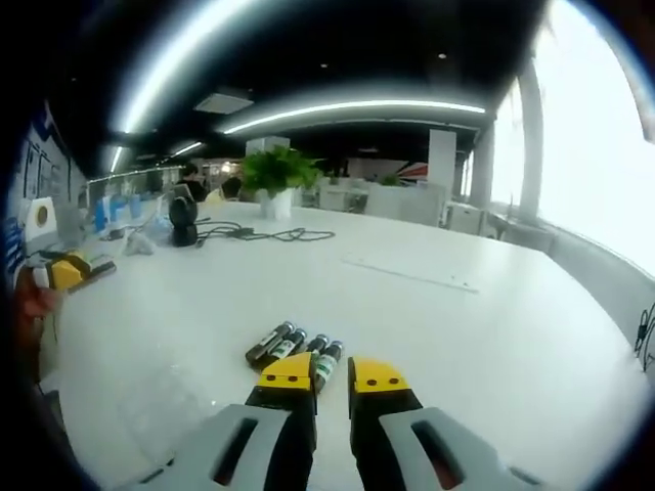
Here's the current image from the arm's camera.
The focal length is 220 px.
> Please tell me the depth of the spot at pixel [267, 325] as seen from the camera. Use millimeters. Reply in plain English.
I'd say 253 mm.
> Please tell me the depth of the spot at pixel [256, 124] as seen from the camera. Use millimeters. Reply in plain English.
I'd say 4581 mm.
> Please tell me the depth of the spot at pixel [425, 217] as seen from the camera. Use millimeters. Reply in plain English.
I'd say 1317 mm.
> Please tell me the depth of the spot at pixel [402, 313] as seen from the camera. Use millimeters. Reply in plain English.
I'd say 296 mm.
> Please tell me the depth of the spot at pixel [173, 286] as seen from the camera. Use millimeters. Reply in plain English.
I'd say 307 mm.
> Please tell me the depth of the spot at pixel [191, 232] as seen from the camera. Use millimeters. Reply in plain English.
I'd say 516 mm.
